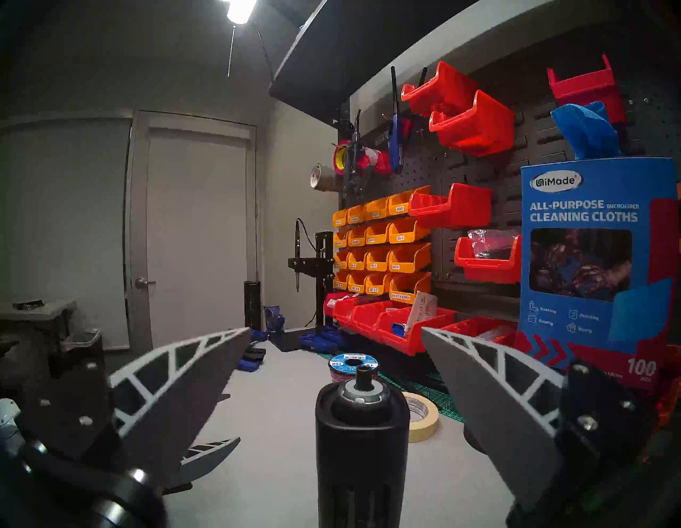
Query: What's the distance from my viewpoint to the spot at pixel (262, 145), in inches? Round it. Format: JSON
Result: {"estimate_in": 95}
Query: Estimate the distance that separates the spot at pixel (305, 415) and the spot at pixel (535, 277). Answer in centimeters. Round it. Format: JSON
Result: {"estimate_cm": 43}
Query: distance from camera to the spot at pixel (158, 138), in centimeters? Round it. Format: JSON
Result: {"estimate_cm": 199}
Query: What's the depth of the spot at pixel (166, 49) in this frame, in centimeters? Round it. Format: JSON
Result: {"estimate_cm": 181}
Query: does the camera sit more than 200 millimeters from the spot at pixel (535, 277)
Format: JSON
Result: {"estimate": true}
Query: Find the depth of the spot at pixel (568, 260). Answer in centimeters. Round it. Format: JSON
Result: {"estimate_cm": 25}
